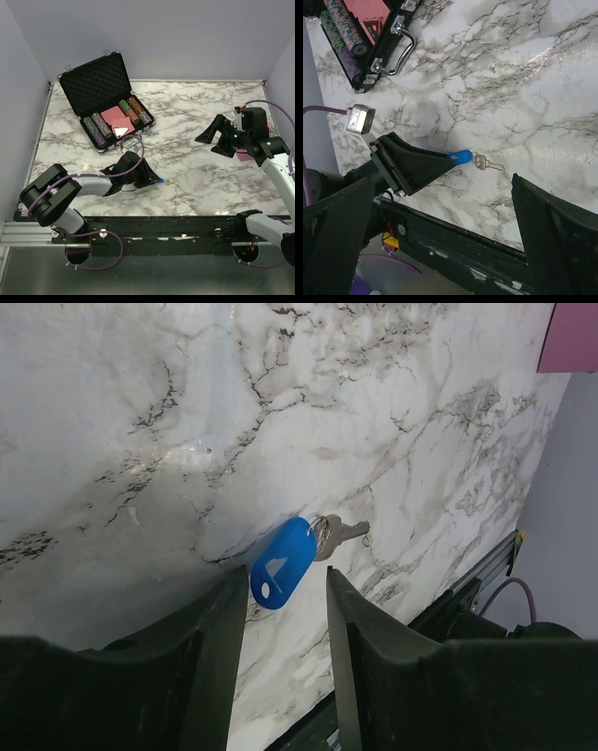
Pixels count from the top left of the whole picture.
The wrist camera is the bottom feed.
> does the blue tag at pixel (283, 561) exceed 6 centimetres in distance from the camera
Yes.
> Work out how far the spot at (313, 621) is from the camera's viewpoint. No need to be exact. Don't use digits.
Twenty-one centimetres.
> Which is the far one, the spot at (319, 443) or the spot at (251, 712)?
The spot at (251, 712).
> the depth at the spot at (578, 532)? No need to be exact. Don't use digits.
Fifty-nine centimetres.
